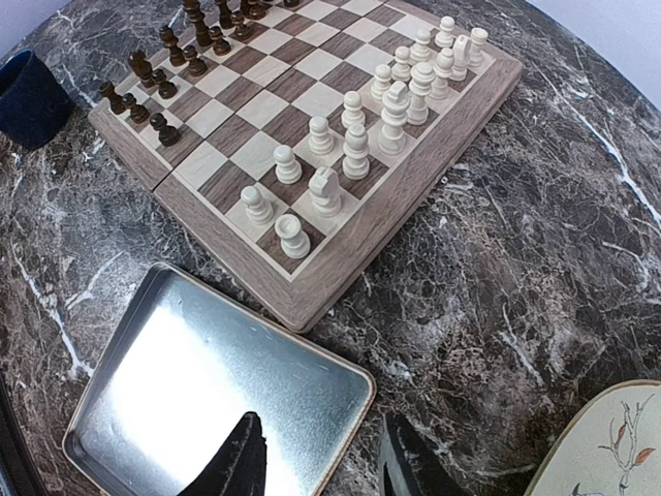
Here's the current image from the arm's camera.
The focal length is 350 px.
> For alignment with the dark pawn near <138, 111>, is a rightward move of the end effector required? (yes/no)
No.
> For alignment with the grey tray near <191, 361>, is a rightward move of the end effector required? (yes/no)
No.
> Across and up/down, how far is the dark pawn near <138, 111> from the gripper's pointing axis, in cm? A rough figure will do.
15 centimetres to the left; 8 centimetres up.
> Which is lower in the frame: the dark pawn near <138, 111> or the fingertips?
The fingertips.
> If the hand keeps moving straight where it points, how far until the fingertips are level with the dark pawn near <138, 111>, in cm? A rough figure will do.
Approx. 21 centimetres.
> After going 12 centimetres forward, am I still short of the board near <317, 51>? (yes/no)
Yes.
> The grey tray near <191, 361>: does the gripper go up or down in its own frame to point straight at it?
Down.
